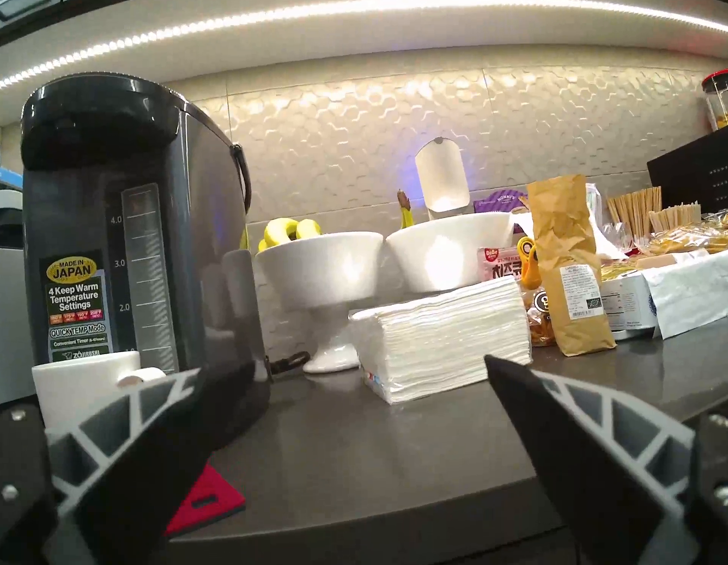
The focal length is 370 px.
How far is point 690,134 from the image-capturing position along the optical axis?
862 millimetres

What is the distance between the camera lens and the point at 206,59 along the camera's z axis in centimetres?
72.8

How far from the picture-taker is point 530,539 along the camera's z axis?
0.608ft

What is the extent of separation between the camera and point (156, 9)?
1.728 ft

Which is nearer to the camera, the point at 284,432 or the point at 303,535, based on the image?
the point at 303,535

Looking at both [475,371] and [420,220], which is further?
[420,220]

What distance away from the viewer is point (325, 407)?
39.3 centimetres

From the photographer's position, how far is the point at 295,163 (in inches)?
31.10

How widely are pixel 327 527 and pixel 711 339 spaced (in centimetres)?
42.6

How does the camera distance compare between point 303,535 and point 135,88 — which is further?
point 135,88

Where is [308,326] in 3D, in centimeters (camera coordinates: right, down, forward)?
(-11.6, 9.1, 76.7)

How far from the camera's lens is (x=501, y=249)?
0.54 m

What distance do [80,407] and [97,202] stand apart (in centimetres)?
18.5

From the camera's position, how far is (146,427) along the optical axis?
0.233 feet

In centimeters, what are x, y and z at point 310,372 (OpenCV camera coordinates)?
(-8.8, 14.6, 60.1)

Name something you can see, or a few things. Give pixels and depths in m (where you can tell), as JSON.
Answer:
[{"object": "dark grey water dispenser", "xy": [118, 224]}, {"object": "white cup", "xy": [81, 384], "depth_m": 0.229}]

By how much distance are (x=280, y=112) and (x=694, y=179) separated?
90.9cm

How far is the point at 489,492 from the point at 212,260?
0.980ft
